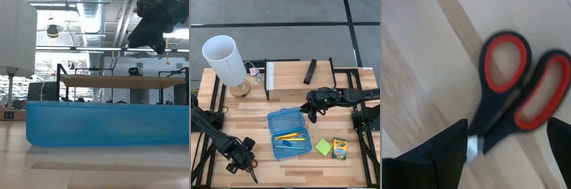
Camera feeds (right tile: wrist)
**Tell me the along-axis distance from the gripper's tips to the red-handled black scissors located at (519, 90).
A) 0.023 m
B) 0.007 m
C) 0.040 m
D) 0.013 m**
C

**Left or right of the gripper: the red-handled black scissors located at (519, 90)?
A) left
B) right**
B

